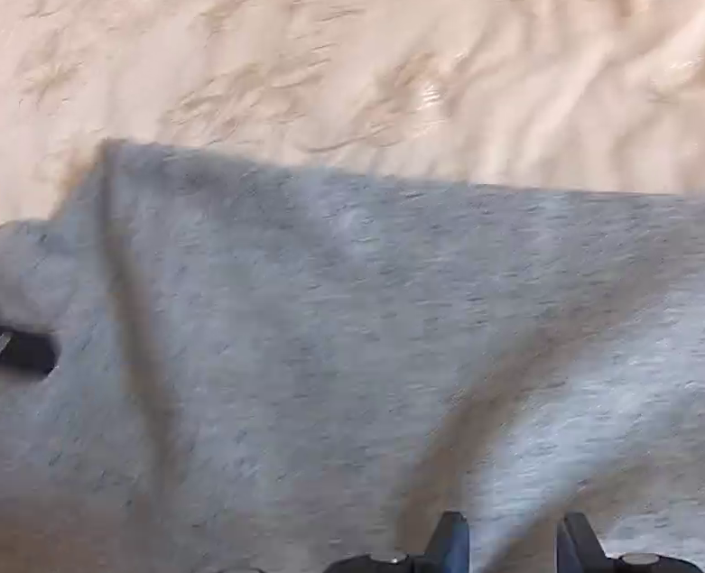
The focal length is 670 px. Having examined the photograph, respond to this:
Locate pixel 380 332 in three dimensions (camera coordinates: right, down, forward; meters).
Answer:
(0.010, 0.016, 0.231)

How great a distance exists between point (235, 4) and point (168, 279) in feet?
0.651

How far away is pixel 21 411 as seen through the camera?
10.74 inches

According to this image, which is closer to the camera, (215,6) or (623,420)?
(623,420)

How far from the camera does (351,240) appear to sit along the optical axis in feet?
0.830

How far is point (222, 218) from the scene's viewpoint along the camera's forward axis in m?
0.279

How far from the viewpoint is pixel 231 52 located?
0.355 meters

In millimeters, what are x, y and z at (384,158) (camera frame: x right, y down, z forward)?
(12, -53, 275)

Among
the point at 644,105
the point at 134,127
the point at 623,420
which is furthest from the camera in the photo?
the point at 134,127

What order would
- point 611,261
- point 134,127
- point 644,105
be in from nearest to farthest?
point 611,261 < point 644,105 < point 134,127

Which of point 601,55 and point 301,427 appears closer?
point 301,427

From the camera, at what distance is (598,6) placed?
0.946 feet

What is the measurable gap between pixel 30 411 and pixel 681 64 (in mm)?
318

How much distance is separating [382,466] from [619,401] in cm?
7.8

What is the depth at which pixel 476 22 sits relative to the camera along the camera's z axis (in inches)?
12.00

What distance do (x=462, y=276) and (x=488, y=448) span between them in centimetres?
6.1

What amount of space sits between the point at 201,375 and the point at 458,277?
101 millimetres

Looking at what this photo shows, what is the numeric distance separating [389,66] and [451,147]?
2.57 inches

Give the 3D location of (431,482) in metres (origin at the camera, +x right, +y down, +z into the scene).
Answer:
(0.023, 0.060, 0.201)

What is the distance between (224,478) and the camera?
226mm

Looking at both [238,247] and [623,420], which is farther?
[238,247]

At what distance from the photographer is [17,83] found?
43.8 cm

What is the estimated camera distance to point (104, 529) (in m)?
0.234
